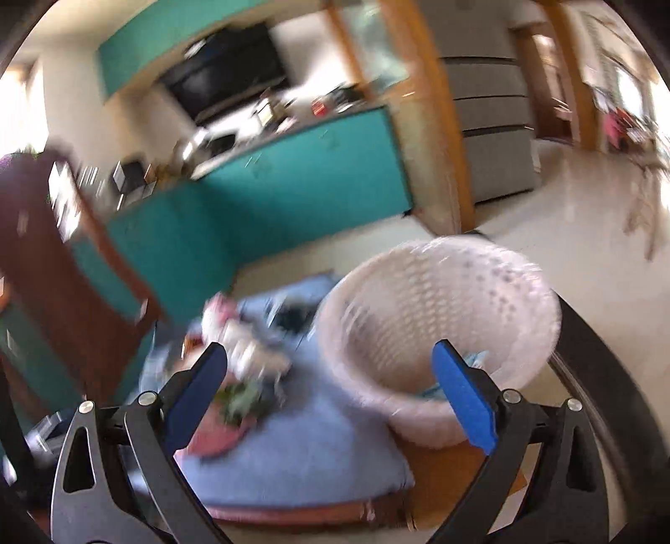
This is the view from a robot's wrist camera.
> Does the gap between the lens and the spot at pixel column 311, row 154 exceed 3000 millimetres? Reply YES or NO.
NO
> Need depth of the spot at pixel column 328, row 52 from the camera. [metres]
1.446 metres
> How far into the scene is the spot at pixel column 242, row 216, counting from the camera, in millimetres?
1556 millimetres
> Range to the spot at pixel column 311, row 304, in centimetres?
39.5 centimetres
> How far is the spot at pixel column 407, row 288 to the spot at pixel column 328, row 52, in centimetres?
200.9 centimetres
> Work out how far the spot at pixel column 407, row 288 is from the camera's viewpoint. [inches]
15.7 inches
